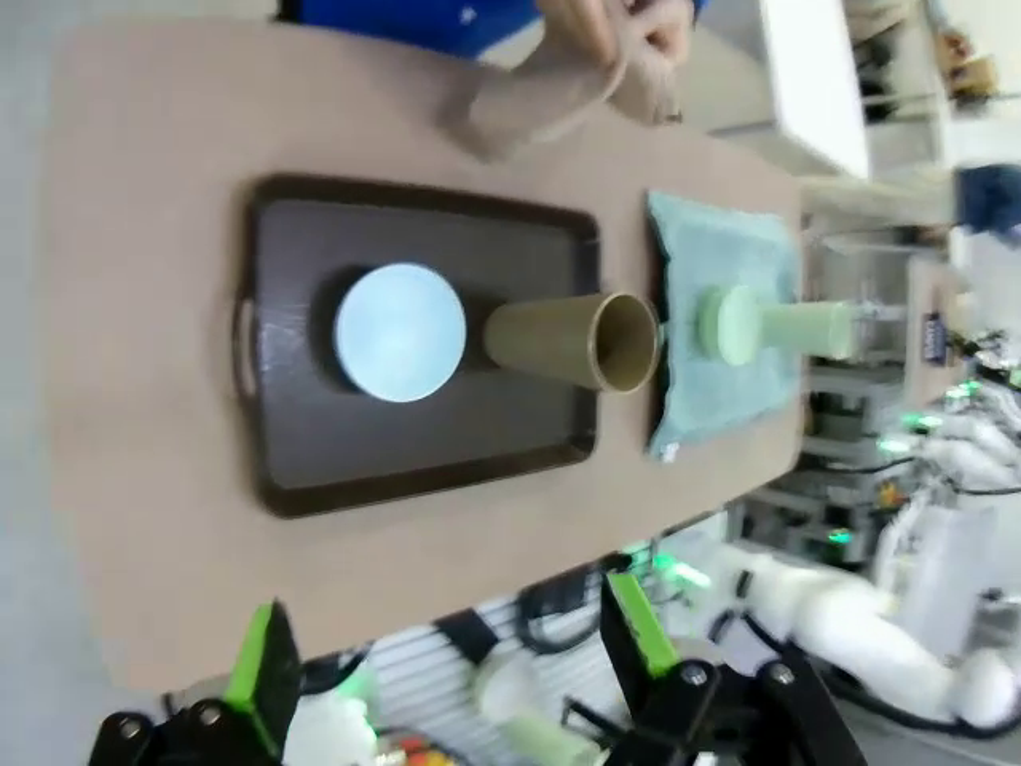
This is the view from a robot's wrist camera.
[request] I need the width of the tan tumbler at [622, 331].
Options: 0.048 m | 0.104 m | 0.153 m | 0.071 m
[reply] 0.071 m
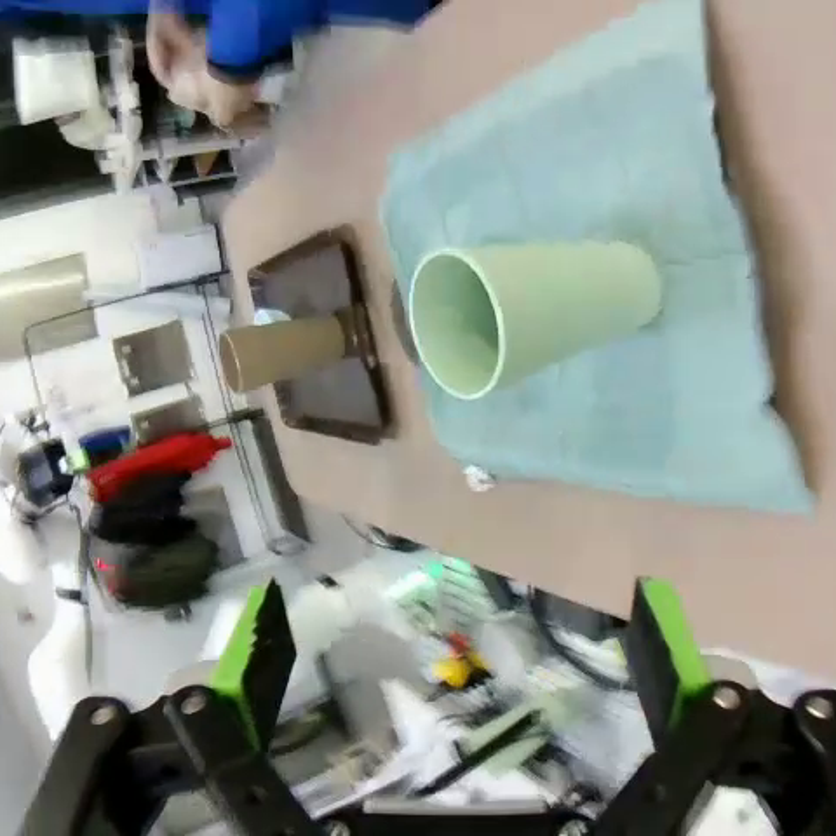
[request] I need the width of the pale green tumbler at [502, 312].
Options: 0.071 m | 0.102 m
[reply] 0.071 m
